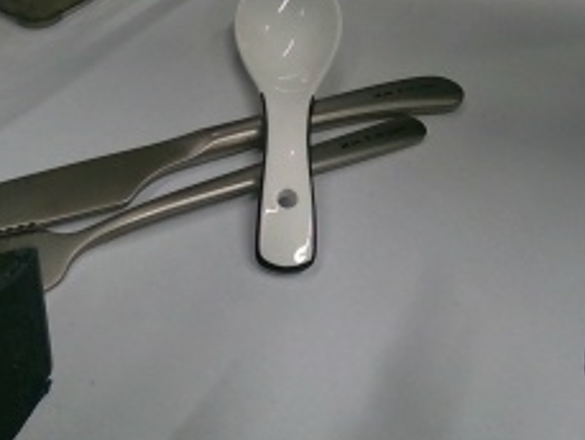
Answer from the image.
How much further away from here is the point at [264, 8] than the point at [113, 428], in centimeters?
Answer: 9.4 centimeters
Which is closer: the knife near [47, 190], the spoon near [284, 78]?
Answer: the knife
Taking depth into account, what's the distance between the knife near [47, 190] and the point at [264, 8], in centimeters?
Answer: 11.3 centimeters
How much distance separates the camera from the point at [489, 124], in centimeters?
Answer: 22.0 centimeters
